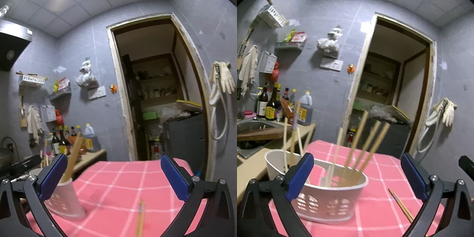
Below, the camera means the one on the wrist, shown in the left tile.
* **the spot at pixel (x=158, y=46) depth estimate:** 69 inches.
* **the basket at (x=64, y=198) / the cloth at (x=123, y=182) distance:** 9 inches.
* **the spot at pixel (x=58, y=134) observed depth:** 39 inches.
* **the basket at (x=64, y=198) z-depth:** 8 inches.
